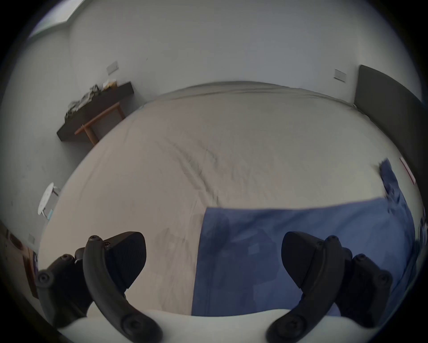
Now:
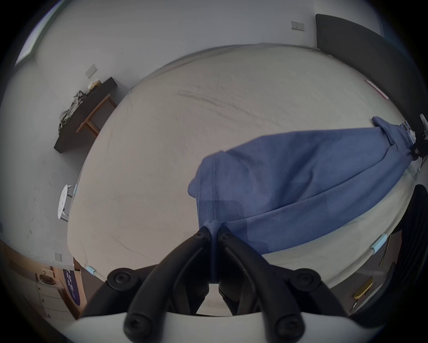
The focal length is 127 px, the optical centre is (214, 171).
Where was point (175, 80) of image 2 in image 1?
[188, 121]
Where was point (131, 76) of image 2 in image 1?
[150, 88]
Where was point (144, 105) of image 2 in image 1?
[134, 151]
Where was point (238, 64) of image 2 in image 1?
[282, 124]
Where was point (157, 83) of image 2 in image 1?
[168, 113]
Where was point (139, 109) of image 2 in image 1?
[126, 156]
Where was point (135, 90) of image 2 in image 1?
[145, 109]
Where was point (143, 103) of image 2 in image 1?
[136, 146]
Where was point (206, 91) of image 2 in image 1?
[226, 186]
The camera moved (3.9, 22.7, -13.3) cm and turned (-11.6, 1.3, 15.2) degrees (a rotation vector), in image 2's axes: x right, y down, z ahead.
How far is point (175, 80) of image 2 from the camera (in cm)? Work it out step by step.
In image 1: (188, 121)
Lens distortion: too large to triangulate
Depth by eye ≈ 50.2 cm
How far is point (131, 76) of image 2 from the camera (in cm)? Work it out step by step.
In image 1: (150, 88)
Lens distortion: too large to triangulate
Depth by eye ≈ 88.6 cm
